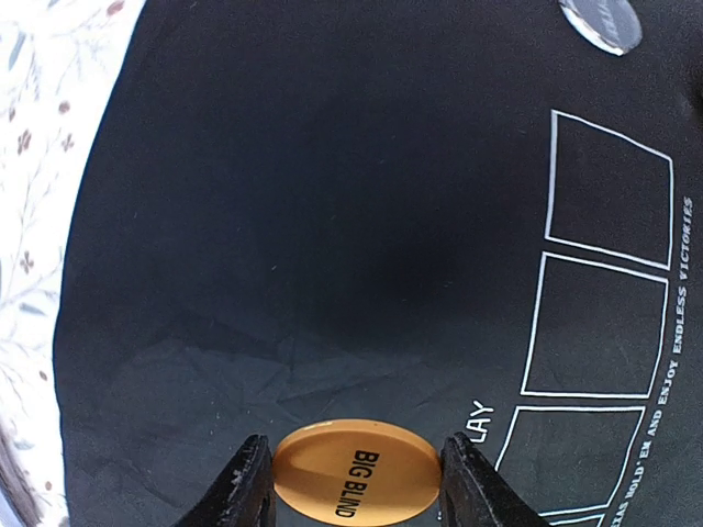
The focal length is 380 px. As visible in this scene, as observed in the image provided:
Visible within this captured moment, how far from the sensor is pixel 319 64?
16.8 cm

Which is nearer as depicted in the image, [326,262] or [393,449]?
[393,449]

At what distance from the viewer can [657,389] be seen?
166 millimetres

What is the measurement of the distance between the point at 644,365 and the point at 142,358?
274 mm

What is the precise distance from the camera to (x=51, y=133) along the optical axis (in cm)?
16.6

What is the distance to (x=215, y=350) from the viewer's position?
16.3 cm

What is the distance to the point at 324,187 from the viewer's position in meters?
0.166

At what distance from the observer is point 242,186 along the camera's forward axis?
0.543 feet

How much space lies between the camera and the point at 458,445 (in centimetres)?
8.1

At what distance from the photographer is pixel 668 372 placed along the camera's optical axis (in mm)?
166

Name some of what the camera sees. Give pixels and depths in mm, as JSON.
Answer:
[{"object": "orange button disc", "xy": [355, 470], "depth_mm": 86}, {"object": "silver disc", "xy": [599, 20], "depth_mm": 169}]

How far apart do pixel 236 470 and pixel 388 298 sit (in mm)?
107

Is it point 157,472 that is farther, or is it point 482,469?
point 157,472

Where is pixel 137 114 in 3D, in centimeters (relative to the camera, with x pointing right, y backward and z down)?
(-11.5, -16.6, -7.8)

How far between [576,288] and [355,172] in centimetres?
12.4

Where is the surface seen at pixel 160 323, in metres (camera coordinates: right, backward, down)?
(-0.093, -0.163, 0.030)

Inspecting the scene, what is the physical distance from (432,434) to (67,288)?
0.205m
